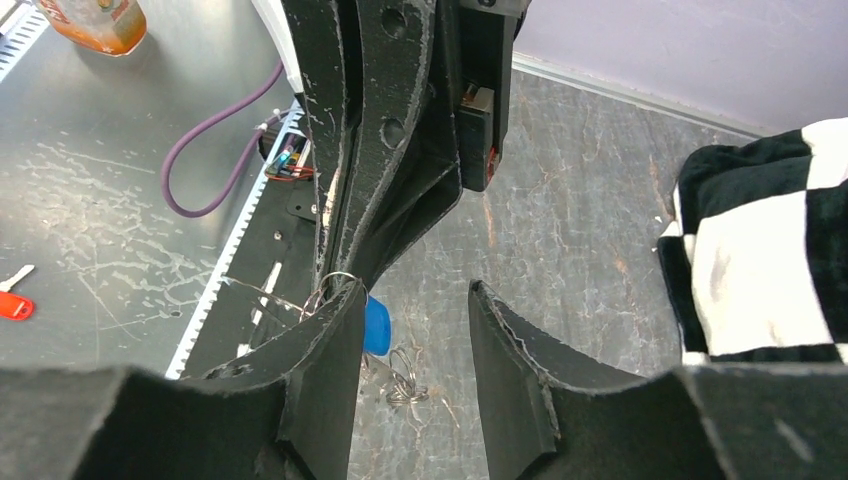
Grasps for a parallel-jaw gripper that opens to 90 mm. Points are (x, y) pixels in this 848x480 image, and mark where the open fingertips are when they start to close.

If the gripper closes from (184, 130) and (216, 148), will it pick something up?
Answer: Yes

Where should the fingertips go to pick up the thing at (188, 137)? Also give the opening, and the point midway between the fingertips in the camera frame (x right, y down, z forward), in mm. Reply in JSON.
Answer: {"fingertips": [[159, 157], [224, 147]], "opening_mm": 61, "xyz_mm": [-229, -89, 428]}

